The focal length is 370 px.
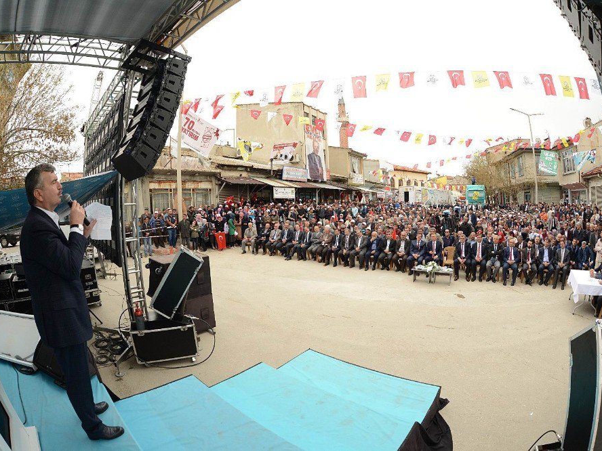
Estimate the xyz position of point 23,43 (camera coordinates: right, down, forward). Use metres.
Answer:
(-4.81, -3.17, 6.51)

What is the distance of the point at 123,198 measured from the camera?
5.23 m

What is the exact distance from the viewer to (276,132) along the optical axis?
32718mm

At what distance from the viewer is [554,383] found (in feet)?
14.5

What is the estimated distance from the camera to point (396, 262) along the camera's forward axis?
462 inches

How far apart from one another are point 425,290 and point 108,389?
7.31m

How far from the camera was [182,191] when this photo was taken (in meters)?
22.1

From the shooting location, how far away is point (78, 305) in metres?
2.54

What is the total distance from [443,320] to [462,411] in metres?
3.16

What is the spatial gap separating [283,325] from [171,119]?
398cm

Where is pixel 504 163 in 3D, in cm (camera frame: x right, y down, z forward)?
(2586, -790, 4625)

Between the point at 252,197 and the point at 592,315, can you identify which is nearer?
the point at 592,315

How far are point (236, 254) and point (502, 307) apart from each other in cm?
1032

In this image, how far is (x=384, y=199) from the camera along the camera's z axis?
5064 centimetres

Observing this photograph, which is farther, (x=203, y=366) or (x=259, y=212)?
(x=259, y=212)

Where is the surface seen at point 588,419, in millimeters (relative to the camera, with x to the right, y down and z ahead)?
(1932, 1303, 2424)

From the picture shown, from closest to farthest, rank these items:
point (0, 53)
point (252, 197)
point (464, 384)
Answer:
point (464, 384), point (0, 53), point (252, 197)

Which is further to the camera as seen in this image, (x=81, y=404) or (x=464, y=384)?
(x=464, y=384)

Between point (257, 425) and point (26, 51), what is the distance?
291 inches

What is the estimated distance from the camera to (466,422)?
3.73 meters

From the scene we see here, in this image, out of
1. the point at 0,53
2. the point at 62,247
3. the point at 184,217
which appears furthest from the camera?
the point at 184,217

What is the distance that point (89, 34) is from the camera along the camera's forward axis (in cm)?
581

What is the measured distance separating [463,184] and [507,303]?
2728 inches
